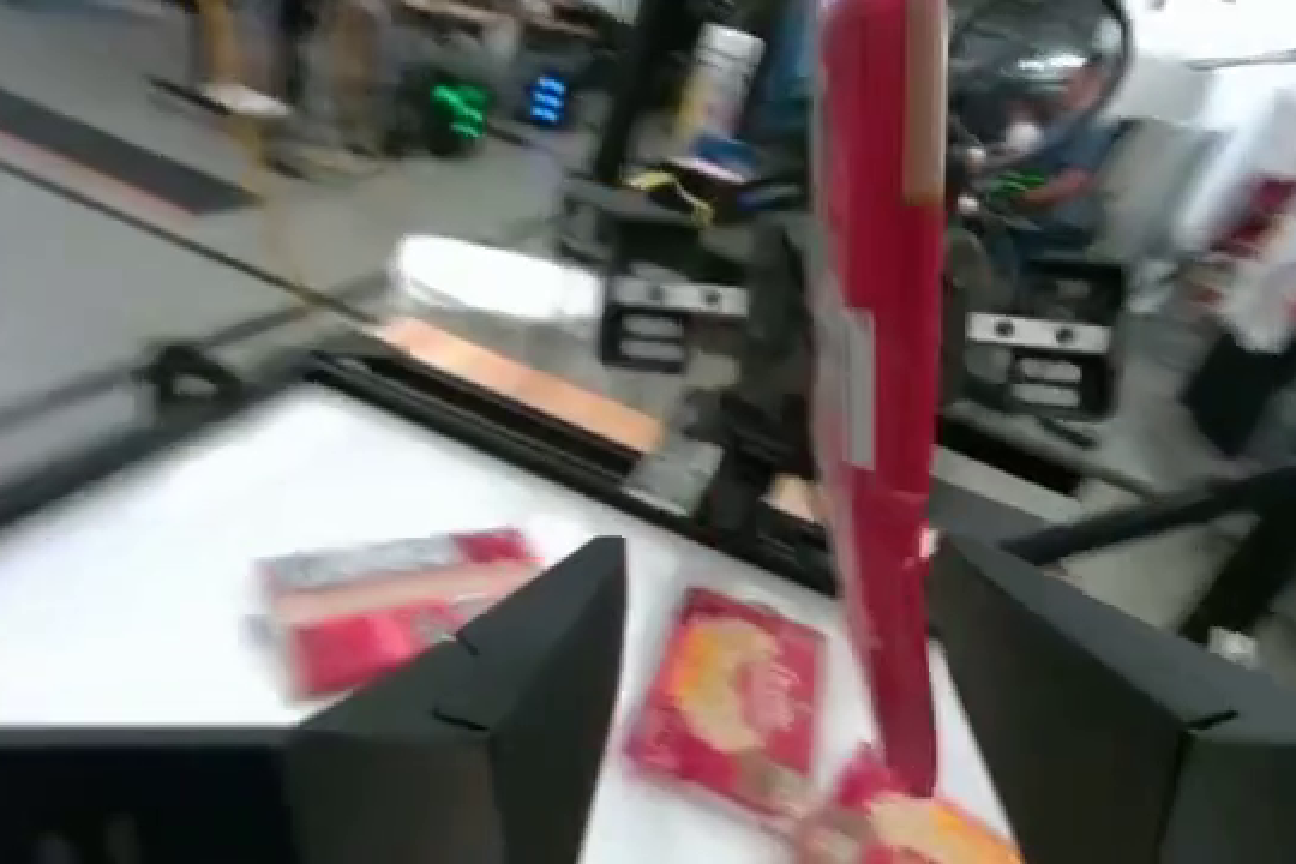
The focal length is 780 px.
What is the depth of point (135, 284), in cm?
225.6
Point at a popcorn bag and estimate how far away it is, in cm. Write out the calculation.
Position in the image: (723, 735)
Opposite edges: (659, 674), (815, 737)
Apparent size = √((815 - 659)² + (737 - 674)²) = 168 px
True size ≈ 9.8 cm
Distance from the camera = focal length × true size / apparent size = 780 × 9.8 / 168 = 45.5 cm
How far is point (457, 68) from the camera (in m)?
4.558
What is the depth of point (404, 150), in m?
4.399
